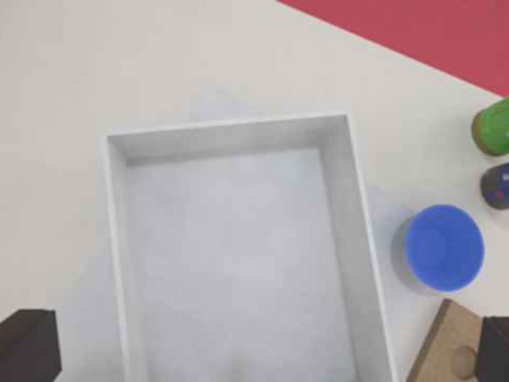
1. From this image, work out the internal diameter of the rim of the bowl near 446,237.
Approx. 8.3 cm.
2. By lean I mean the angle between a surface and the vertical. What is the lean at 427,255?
Approx. 90°.
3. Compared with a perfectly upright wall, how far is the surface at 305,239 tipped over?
Approx. 90°.
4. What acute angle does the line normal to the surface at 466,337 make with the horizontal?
Approx. 90°.
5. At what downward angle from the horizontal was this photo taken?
Approx. 79°.
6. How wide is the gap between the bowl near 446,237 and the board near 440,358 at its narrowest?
Approx. 2.2 cm.
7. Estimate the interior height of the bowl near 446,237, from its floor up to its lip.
Approx. 3.2 cm.
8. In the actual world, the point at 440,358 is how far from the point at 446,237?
Approx. 12.7 cm.
